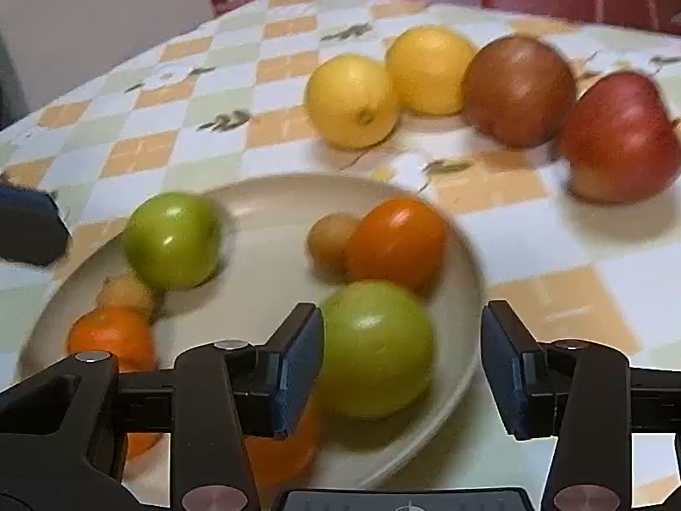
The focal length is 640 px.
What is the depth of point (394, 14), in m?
0.612
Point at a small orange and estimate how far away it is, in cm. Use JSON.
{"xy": [395, 242], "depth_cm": 25.2}
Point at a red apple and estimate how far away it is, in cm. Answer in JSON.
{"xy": [622, 147], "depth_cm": 26.9}
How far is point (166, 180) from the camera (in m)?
0.394
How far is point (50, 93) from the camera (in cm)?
132.5
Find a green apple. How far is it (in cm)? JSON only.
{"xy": [169, 242], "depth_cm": 26.9}
